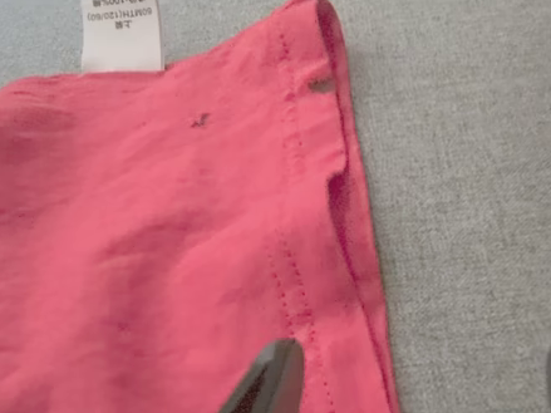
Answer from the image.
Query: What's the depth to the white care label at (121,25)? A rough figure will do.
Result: I'd estimate 9 inches.
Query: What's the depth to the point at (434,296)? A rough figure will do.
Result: I'd estimate 5 inches.
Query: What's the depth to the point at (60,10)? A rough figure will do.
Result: I'd estimate 12 inches.
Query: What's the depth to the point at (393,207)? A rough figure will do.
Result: I'd estimate 6 inches.
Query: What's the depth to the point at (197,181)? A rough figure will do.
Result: I'd estimate 7 inches.
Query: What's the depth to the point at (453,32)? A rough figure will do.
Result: I'd estimate 8 inches.
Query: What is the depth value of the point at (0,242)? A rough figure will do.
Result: I'd estimate 7 inches.
